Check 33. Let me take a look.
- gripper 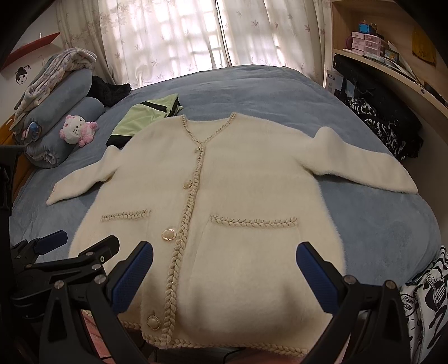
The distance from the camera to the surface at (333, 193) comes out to 11.6 in.
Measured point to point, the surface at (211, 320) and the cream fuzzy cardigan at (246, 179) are 10.3 in apart.
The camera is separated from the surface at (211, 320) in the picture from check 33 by 6.7 in.
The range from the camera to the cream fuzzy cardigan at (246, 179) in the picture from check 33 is 13.6 in.
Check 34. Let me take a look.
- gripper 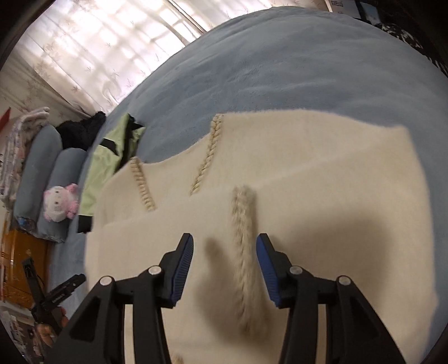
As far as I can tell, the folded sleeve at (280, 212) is 5.3 in from the camera.
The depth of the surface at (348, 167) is 4.7 in.
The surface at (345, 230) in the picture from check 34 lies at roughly 4.1 in from the camera.
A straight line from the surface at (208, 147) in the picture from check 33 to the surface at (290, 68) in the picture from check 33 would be 44.5 in long.
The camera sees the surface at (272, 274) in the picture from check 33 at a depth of 7.7 in.
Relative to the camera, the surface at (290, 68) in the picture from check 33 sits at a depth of 38.9 in.
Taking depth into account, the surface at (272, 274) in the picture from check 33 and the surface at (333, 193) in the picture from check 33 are 8.4 in apart.
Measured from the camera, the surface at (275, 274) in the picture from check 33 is 7.7 in away.
